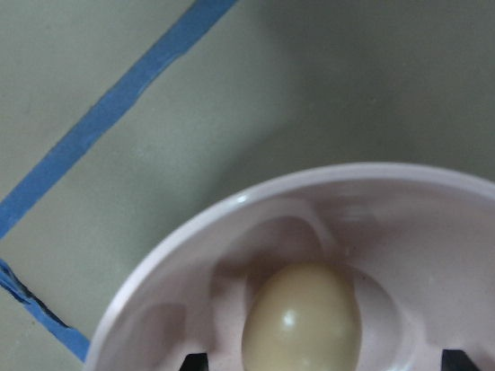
**Question:** Which side of the image would the egg move toward on its way to the bowl at <455, 262>, the left or the right?
**Answer:** Right.

**Question:** Assuming the bowl at <455, 262> stays put, should the egg be carried down or up in the picture to reach it?
**Answer:** Up.

